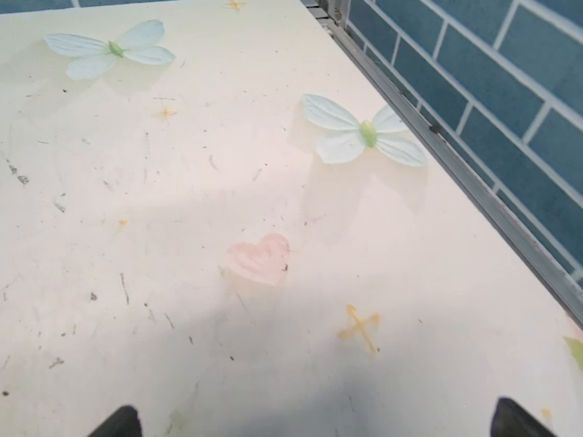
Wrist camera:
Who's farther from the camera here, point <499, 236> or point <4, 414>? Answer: Point <499, 236>.
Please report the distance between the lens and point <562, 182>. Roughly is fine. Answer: 0.26 m.
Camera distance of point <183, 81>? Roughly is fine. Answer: 0.31 m.
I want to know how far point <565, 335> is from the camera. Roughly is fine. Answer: 0.19 m.
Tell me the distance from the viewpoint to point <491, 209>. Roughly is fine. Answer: 0.30 m.
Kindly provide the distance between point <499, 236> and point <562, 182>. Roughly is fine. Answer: 0.08 m.
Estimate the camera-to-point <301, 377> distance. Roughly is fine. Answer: 0.17 m.
